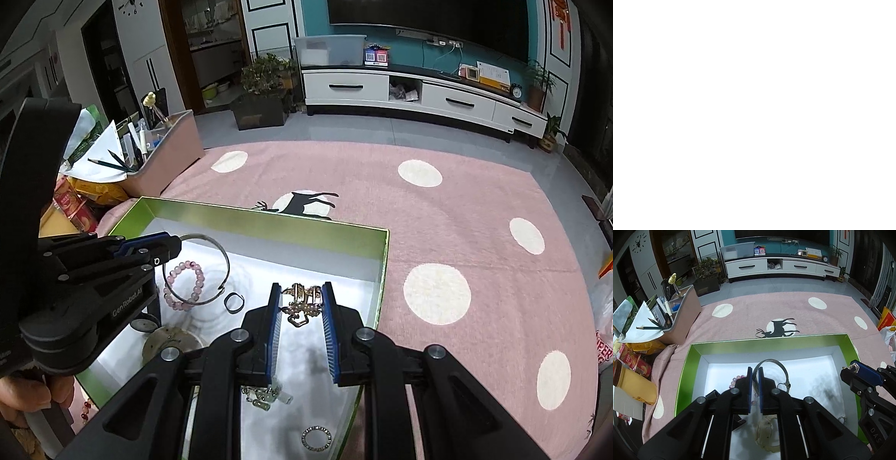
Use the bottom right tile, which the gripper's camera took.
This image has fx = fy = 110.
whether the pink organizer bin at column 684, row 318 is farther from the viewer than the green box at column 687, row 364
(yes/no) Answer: yes
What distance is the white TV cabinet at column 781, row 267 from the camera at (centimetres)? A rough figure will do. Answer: 137 centimetres
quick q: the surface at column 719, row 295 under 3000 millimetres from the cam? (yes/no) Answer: yes
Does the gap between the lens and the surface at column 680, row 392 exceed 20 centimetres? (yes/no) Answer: no
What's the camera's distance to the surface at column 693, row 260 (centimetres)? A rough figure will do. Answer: 231 centimetres
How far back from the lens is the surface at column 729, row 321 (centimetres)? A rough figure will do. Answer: 29 centimetres
